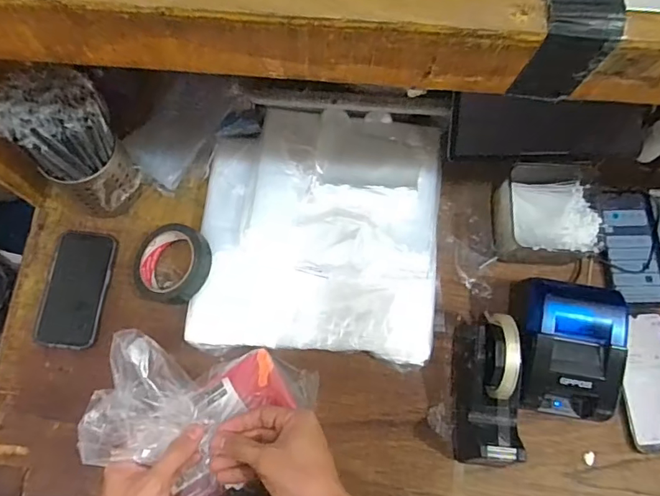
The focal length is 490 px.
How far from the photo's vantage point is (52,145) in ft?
1.566

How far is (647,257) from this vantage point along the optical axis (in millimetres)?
689

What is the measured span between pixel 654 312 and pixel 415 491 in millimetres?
399

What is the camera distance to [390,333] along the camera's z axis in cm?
62.9

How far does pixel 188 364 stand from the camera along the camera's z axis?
62.9 centimetres

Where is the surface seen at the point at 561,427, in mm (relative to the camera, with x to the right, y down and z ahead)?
(297, 230, 642)

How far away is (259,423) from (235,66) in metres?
0.342

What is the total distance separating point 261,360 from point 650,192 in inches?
23.80

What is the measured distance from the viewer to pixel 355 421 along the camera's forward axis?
630 millimetres

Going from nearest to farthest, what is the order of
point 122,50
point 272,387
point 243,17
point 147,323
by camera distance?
point 243,17 < point 122,50 < point 272,387 < point 147,323

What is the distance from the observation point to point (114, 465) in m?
0.463

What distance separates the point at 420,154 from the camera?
0.672m

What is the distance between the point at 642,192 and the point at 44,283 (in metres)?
0.844

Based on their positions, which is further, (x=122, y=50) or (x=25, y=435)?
(x=25, y=435)

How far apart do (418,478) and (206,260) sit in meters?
0.373

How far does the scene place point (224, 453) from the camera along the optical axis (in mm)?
481

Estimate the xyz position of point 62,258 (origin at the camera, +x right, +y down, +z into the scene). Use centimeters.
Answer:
(-36.2, 1.4, 65.3)

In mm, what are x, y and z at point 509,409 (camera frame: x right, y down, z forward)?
(200, 181, 558)

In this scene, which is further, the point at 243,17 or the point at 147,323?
the point at 147,323

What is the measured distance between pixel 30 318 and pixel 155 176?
243mm

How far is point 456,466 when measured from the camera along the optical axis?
0.613 meters

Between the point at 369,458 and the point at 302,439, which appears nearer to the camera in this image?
the point at 302,439

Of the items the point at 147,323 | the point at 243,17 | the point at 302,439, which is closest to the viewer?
the point at 243,17
